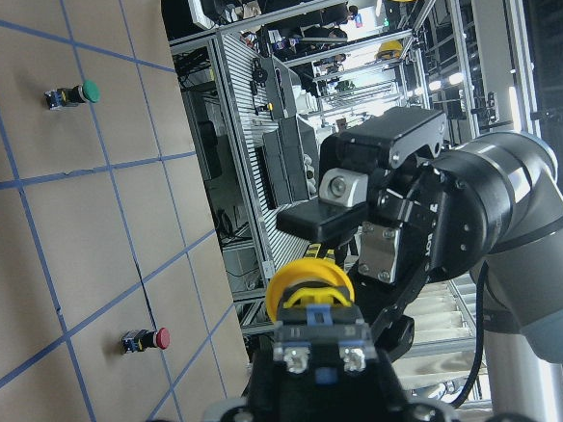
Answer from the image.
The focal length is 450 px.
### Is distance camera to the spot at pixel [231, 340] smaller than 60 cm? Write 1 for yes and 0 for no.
0

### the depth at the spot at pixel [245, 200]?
I'd estimate 193 cm.

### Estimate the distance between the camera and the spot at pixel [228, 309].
136 cm, roughly.

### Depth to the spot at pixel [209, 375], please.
About 115 cm.

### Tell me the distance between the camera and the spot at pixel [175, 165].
Approximately 118 cm.

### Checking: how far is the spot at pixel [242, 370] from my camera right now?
I'd estimate 137 cm.

